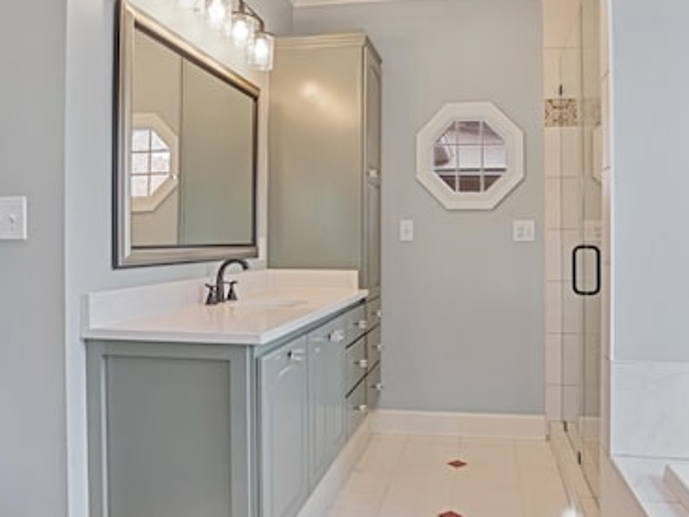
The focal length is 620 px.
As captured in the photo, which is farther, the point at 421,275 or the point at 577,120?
the point at 421,275

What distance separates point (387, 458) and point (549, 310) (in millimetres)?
1195

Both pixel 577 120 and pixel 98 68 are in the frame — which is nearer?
pixel 98 68

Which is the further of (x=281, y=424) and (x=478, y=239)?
(x=478, y=239)

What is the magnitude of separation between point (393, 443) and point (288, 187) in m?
1.48

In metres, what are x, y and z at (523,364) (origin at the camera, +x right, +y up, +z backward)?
(1.01, -0.60, -3.40)

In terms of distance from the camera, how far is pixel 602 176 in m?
1.79

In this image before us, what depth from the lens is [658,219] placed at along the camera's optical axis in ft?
5.29

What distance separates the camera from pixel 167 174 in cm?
227

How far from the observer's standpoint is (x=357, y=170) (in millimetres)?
3189

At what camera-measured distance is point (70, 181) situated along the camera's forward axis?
5.75 ft

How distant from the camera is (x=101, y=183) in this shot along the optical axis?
191cm

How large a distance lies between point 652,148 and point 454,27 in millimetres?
2165

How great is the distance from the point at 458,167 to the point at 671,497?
7.89 ft

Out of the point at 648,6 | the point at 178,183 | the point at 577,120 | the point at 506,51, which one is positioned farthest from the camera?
the point at 506,51

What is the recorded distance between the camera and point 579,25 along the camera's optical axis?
274cm

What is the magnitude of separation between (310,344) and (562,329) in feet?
5.39

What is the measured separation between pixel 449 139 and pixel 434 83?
33 cm

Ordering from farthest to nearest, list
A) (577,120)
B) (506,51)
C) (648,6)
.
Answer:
(506,51)
(577,120)
(648,6)

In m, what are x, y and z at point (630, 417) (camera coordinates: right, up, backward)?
(0.78, -0.43, -1.62)

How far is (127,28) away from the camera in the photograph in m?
1.99

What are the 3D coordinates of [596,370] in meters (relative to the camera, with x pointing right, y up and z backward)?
(0.86, -0.38, -2.04)

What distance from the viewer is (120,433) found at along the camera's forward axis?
71.0 inches
